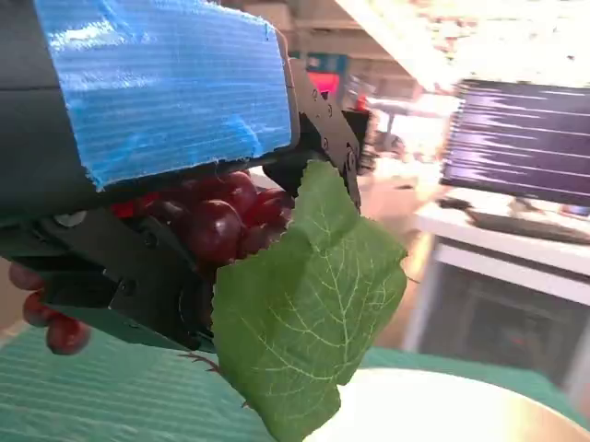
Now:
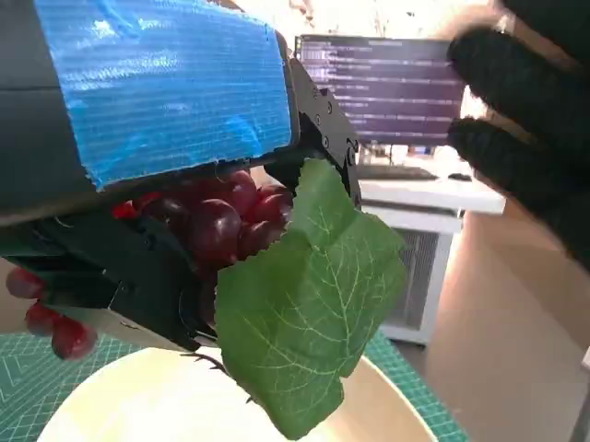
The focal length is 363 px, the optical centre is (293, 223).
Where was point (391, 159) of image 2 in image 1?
[547, 217]
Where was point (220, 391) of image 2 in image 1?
[410, 427]
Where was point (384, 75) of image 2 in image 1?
[556, 127]
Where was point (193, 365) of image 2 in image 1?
[390, 393]
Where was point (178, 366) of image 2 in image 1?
[378, 391]
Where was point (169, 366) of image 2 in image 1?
[371, 389]
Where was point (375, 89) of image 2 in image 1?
[541, 141]
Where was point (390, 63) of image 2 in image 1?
[565, 115]
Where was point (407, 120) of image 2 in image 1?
[575, 177]
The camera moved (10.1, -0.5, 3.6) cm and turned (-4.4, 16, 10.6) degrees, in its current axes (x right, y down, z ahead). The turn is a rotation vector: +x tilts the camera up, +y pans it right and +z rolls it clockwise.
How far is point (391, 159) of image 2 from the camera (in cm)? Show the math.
Match in image 1: (547, 217)
Lens distortion: small
Without the rotation = (547, 217) rotated by (4.4, -16, -10.6) degrees = (413, 159)
Disparity in x = 413 - 391 = 22 px
Pixels from centre = 413 - 293 = 120 px
Depth = (focal length × move right - pixels from centre × move ahead) / disparity = (363 × 10.1 - 120 × 3.6) / 22 = (3666.3 - 432) / 22 = 3234.3 / 22 = 147.0 cm
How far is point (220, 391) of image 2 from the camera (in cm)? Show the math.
Match in image 1: (410, 427)
Lens distortion: small
Without the rotation = (410, 427) rotated by (4.4, -16, -10.6) degrees = (332, 368)
Disparity in x = 332 - 220 = 112 px
Pixels from centre = 332 - 293 = 39 px
Depth = (focal length × move right - pixels from centre × move ahead) / disparity = (363 × 10.1 - 39 × 3.6) / 112 = (3666.3 - 140.4) / 112 = 3525.9 / 112 = 31.5 cm
